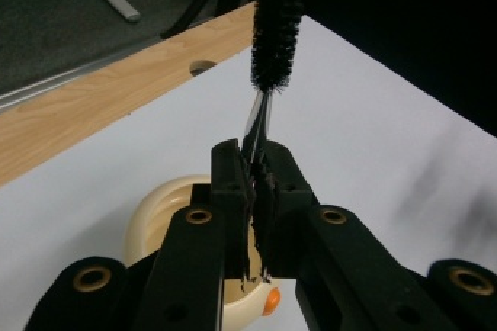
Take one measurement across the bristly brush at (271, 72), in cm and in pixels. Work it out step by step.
Physical span: about 1.1 cm
Edges: (251, 71), (289, 74)
Span in pixels = sqrt((289 - 251)^2 + (74 - 71)^2) = 38 px
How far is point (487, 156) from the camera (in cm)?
45.6
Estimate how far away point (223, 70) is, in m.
0.44
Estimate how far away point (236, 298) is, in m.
0.18
